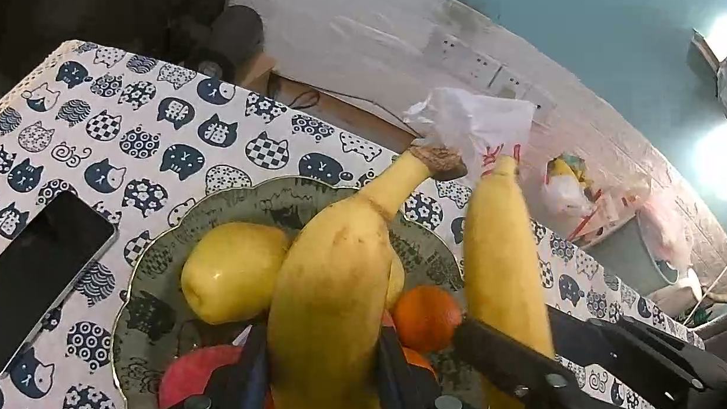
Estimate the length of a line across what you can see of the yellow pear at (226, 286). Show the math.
Actual size: about 6.9 cm
Edges: (213, 324), (249, 222)
Size in the image = sqrt((249 - 213)^2 + (324 - 222)^2) = 108 px
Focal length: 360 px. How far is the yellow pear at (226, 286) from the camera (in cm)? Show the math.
Distance = focal length * actual size / size in the image = 360 * 6.9 / 108 = 23.0 cm
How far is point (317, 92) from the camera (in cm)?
90.1
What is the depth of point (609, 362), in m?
0.114
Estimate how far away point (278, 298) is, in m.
0.108
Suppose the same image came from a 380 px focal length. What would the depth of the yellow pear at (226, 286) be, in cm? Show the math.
Distance = focal length * actual size / size in the image = 380 * 6.9 / 108 = 24.3 cm
